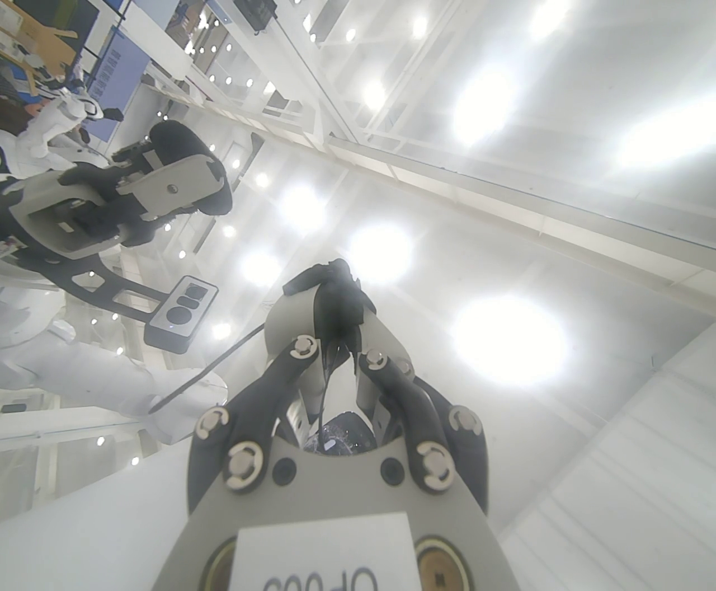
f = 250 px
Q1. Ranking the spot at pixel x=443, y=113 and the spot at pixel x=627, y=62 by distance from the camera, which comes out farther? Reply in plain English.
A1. The spot at pixel x=443, y=113 is deeper.

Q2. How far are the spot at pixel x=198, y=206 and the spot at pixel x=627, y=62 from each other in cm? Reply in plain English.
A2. approx 524 centimeters

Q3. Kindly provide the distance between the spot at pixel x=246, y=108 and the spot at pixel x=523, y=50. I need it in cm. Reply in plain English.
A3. That's roughly 534 centimeters.

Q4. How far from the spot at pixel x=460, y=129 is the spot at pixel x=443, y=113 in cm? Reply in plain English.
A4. Around 46 centimeters, point to point.

